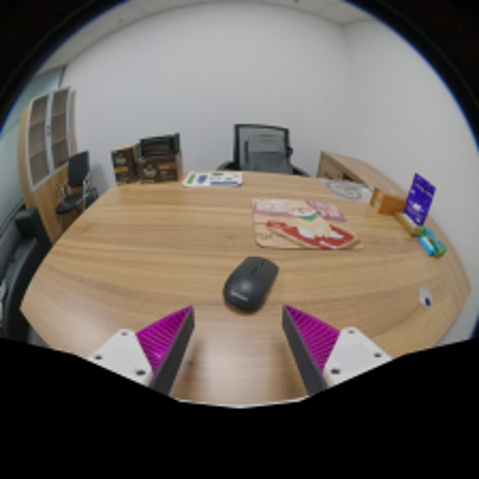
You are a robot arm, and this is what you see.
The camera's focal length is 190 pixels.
### Before I do anything, I need to know how wide the dark mouse is. A rough figure will do.
54mm.

### How far is the dark mouse from where the picture was taken? A rough figure will do.
246mm.

